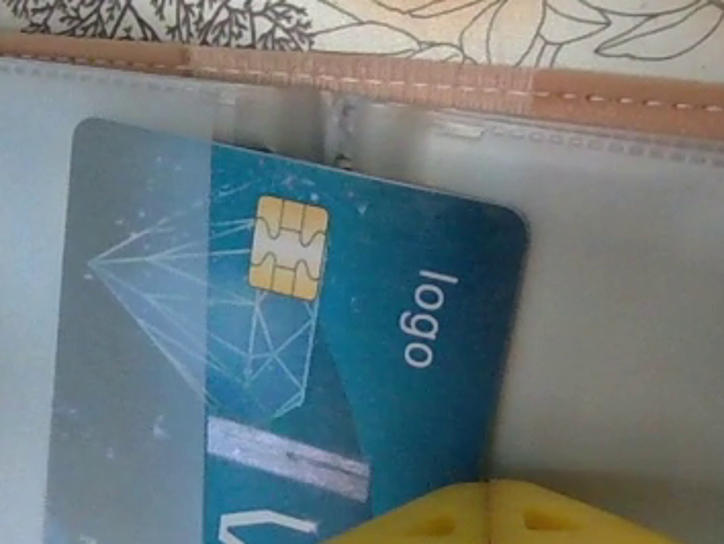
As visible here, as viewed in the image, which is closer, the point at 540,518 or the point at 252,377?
the point at 540,518

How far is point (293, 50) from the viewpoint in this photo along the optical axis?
0.331 ft

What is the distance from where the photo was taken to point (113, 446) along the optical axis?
117 mm

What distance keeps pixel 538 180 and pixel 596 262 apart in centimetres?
1.1

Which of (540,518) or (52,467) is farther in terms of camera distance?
(52,467)

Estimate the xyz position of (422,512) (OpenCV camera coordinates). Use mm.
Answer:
(6, 25, 84)

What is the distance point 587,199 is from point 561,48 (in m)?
0.02

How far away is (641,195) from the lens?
85 millimetres

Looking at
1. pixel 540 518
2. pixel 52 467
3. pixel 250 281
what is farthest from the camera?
pixel 52 467

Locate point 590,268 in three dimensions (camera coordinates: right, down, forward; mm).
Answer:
(26, 0, 89)

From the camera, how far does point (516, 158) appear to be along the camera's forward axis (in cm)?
9.0

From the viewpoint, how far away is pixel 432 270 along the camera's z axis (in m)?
0.09

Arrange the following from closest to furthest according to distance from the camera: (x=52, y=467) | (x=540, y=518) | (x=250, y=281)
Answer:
1. (x=540, y=518)
2. (x=250, y=281)
3. (x=52, y=467)

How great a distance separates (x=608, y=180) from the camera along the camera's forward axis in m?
0.09

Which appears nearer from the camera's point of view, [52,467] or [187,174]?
[187,174]

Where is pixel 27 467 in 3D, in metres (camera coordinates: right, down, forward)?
(-0.048, 0.028, 0.126)

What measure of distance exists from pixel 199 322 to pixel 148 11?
0.04 meters

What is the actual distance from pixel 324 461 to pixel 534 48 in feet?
0.19

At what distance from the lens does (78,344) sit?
0.12m

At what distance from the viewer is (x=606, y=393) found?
0.300 feet

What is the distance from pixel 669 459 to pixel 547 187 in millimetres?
35

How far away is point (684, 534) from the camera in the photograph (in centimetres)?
9.2
